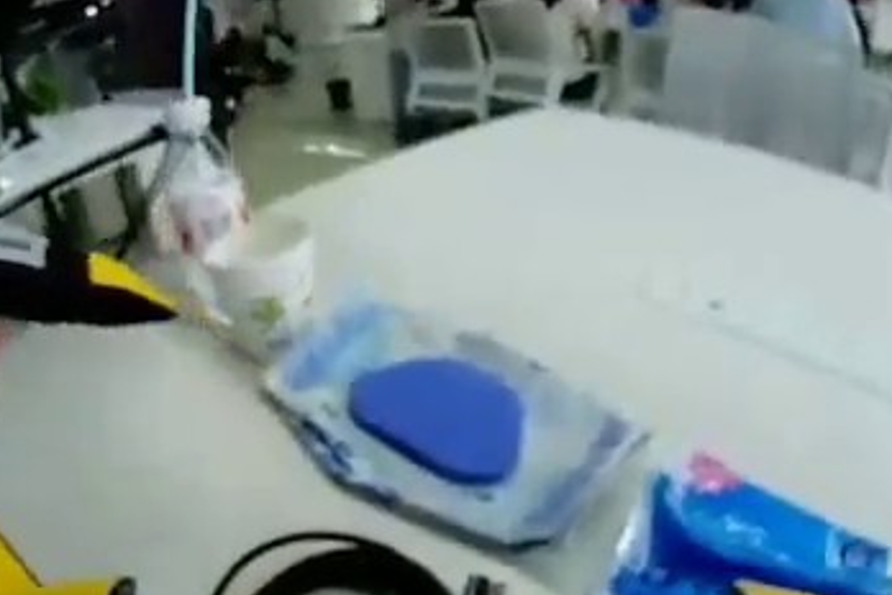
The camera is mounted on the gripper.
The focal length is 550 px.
Question: If a robot sorting these two by position mixed up its rule and ordered them right-to-left instead of left-to-right, which comes first, the paper cup or the blue tissue pack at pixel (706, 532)?
Answer: The blue tissue pack

Question: Should the camera pan left to bring the blue tissue pack to the centre of the shot?
Answer: No

Question: Mirror this picture across its horizontal midline: is the paper cup now left or right of centre?
Answer: Left

Question: Suppose a person claims the paper cup is closer to the lens than the blue tissue pack. Is that person right or wrong?
Answer: Wrong

